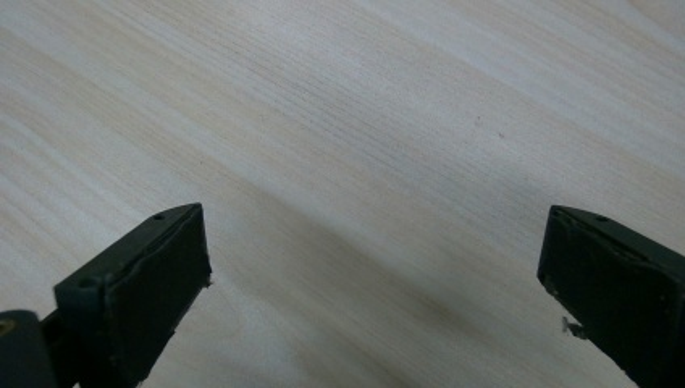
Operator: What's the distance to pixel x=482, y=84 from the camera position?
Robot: 12.9 centimeters
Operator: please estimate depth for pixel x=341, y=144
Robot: 13.0 centimeters
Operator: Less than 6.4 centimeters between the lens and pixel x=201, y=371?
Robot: nope
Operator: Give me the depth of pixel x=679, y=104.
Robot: 12.4 centimeters
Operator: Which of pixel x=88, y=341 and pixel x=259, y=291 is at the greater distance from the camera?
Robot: pixel x=259, y=291
